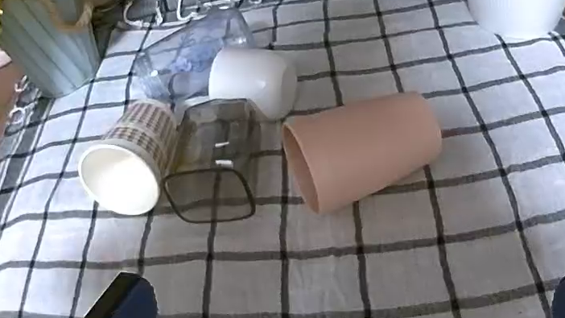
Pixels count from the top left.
Q1. Which is bigger in real life, the tan cup seen at 352,150 or the white cup seen at 254,74?
A1. tan cup

Q2. Getting the tan cup seen at 352,150 to the white cup seen at 254,74 means moving it which way on screen, right or left?
A2. left

Q3. Relative to where the tan cup seen at 352,150 is in the frame, is the white cup seen at 254,74 up or down?
A3. up

